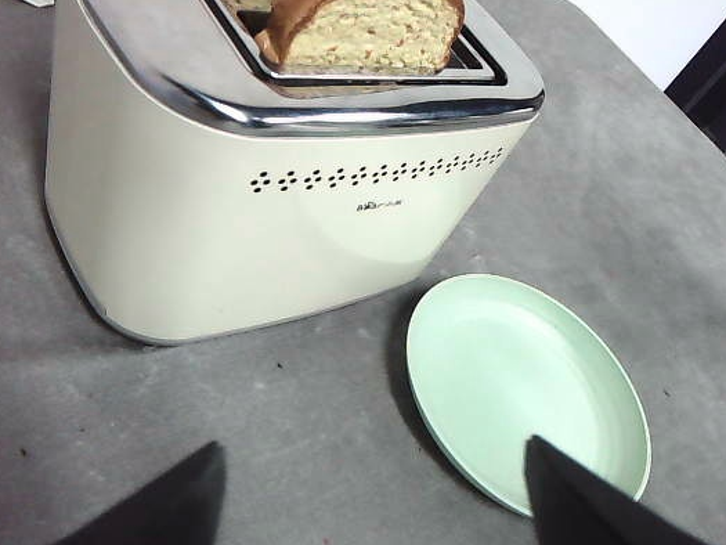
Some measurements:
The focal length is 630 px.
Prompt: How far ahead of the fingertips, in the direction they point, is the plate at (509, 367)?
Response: 33.3 centimeters

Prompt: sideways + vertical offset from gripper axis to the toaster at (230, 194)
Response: left: 6.4 centimeters; up: 2.1 centimeters

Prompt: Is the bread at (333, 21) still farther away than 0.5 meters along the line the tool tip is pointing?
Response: no

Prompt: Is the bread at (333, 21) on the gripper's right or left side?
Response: left

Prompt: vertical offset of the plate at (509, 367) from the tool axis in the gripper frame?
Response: down: 14.4 centimeters

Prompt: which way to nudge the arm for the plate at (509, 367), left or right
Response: right

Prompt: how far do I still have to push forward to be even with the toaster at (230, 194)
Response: 16.6 centimeters

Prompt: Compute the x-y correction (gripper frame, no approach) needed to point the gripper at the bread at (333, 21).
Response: left: 1.9 centimeters; up: 9.0 centimeters

